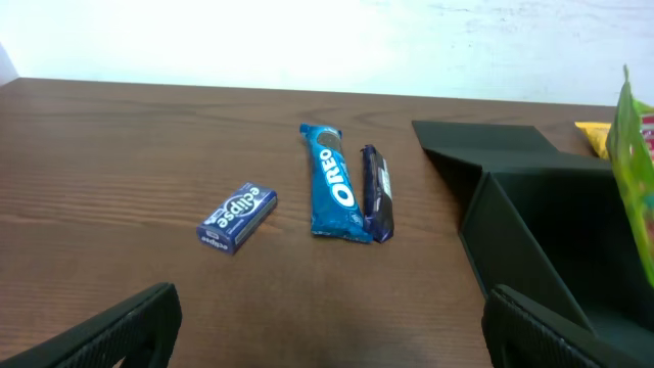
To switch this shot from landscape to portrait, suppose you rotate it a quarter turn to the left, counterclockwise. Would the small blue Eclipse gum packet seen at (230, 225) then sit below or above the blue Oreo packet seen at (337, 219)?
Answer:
below
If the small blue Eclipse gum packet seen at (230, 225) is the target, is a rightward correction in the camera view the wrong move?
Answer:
yes
